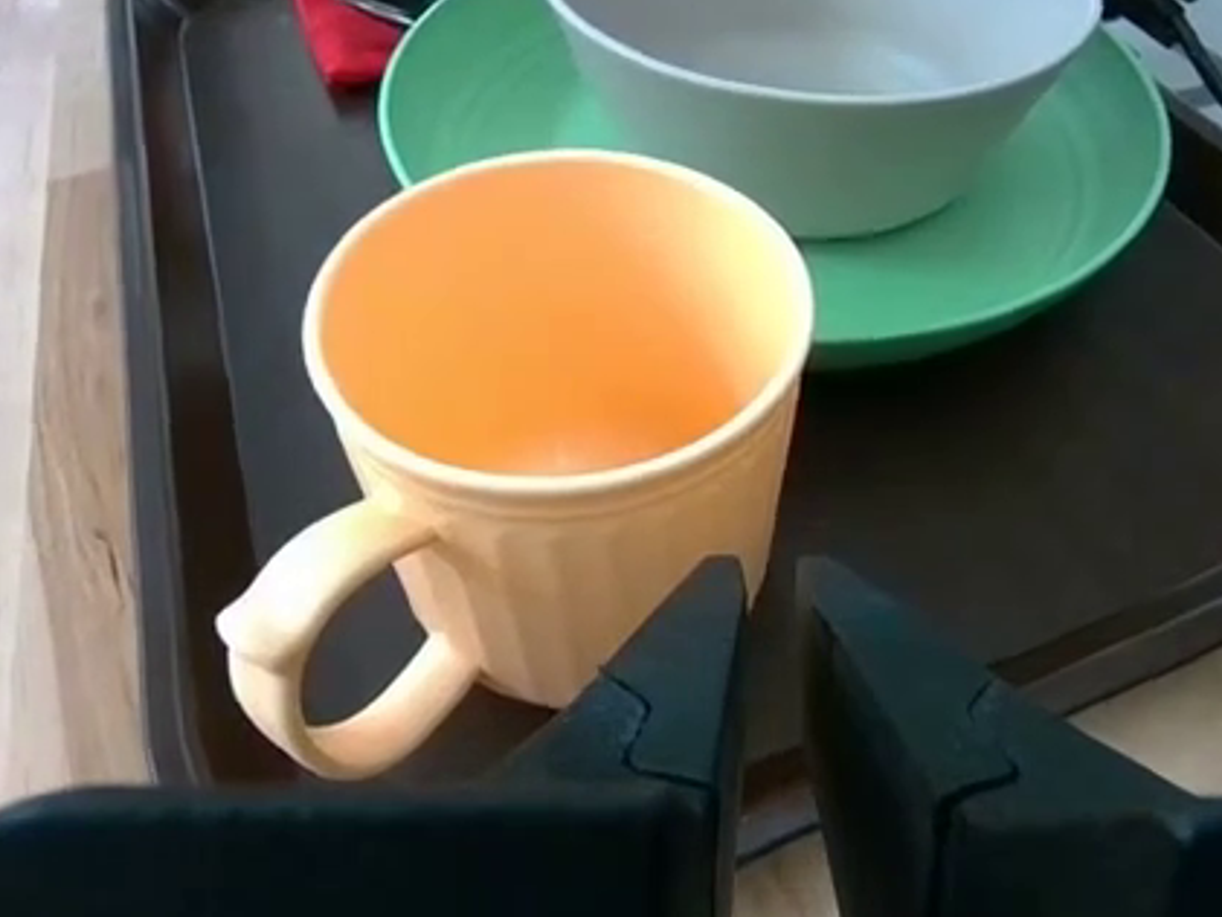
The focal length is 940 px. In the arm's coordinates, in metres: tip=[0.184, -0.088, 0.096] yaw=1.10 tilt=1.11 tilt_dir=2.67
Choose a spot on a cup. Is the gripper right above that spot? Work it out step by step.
Cup: at (555, 323)
Spot straight below the gripper: (741, 905)
Gap right in the picture: about -0.042 m
Gap up in the picture: about 0.102 m
Picture right, in the arm's axes = (cos(yaw), sin(yaw)) = (cos(1.10), sin(1.10)) = (0.454, 0.891)
Picture up, in the arm's axes = (-sin(yaw), cos(yaw)) = (-0.891, 0.454)
Move = gap right * picture right + gap up * picture up = -0.042 * (0.454, 0.891) + 0.102 * (-0.891, 0.454) = (-0.110, 0.009) m
Target = tip + move = (0.184, -0.088) + (-0.110, 0.009) = (0.074, -0.079) m
Distance to move = sqrt((-0.110)^2 + 0.009^2) = 0.110 m
Lined up (within 0.02 m)? 0.110 >= 0.02, so no
